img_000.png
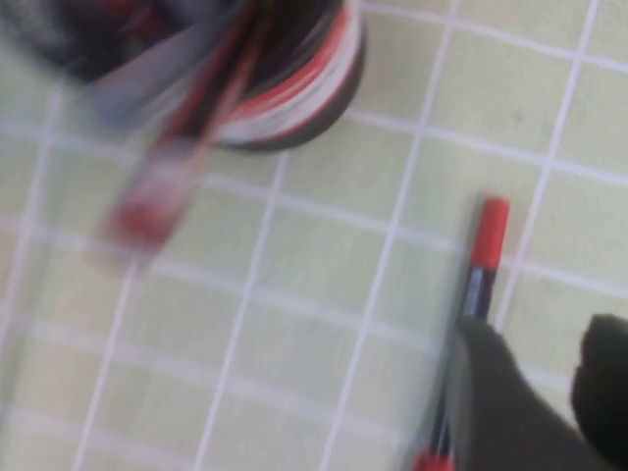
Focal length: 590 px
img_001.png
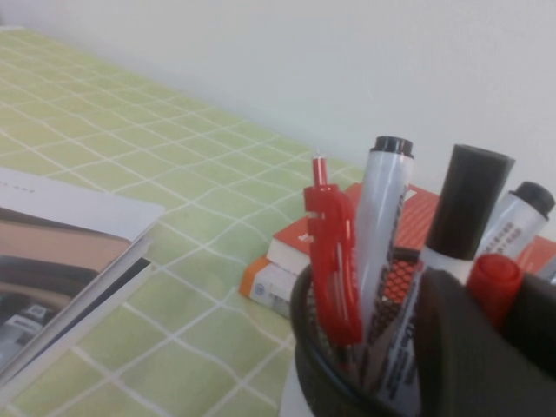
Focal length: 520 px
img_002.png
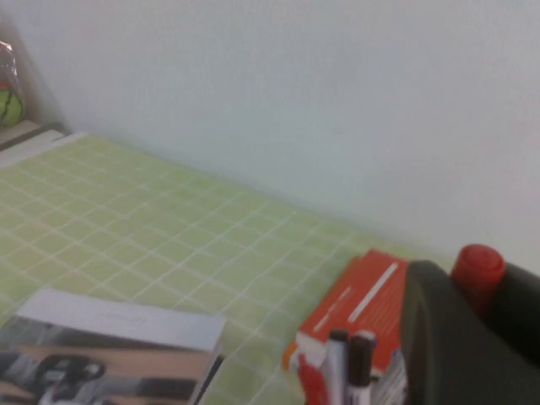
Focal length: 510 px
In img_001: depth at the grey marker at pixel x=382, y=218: 17 centimetres.
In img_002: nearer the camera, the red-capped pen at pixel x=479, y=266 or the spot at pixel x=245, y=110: The red-capped pen at pixel x=479, y=266.
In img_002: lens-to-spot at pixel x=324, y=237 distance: 67 centimetres.
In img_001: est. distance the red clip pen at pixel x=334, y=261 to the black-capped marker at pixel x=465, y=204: 4 centimetres.
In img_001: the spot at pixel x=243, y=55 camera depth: 59 centimetres.
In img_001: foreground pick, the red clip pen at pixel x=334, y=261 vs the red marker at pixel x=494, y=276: The red marker.
